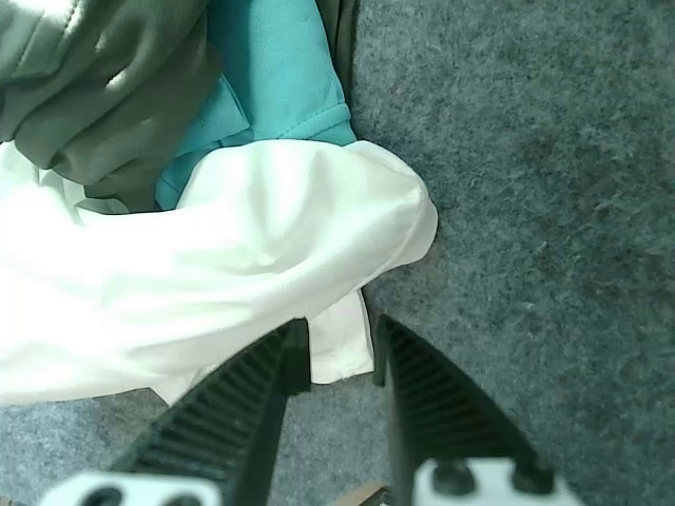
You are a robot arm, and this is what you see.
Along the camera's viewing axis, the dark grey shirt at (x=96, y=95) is 0.165 m out.
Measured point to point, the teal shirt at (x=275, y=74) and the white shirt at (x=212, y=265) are 0.094 m apart.
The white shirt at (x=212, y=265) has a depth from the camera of 0.177 m.
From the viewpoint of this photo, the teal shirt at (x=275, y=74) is 0.214 m away.
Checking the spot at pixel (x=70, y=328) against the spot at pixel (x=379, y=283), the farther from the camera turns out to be the spot at pixel (x=379, y=283).
